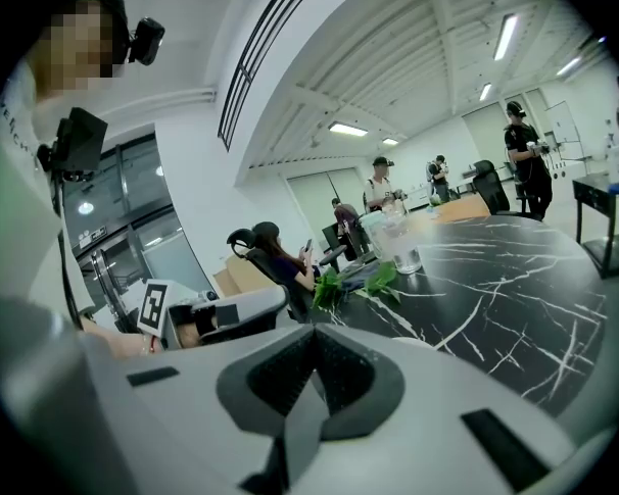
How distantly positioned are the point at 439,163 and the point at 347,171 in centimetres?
282.7

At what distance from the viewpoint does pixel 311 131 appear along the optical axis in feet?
8.20

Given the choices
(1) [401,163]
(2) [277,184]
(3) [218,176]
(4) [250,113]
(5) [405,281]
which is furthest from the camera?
(1) [401,163]

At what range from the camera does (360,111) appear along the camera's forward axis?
7.603ft

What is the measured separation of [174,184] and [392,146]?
6.38 m

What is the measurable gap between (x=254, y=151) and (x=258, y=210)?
1150mm

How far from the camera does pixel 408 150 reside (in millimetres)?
4212

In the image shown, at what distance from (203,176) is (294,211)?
198.8cm

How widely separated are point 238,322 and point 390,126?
5016mm

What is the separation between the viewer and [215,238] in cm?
243.4

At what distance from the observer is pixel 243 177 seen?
2.61 meters

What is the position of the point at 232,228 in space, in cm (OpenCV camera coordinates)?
(-139.3, -35.2, 261.4)

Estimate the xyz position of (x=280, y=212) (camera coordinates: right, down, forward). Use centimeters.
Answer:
(-61.3, -73.3, 317.6)

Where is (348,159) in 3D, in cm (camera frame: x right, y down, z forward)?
(131.3, -295.5, 468.7)

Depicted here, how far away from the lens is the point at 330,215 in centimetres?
399.9

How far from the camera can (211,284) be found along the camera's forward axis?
2.30 m

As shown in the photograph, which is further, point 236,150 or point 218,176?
point 218,176

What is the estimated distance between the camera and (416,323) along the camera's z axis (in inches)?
9.53

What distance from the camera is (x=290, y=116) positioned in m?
1.91

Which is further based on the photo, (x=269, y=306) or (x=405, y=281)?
(x=405, y=281)

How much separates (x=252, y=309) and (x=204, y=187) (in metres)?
3.18

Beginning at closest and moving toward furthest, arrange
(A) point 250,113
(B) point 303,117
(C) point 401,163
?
(A) point 250,113
(B) point 303,117
(C) point 401,163
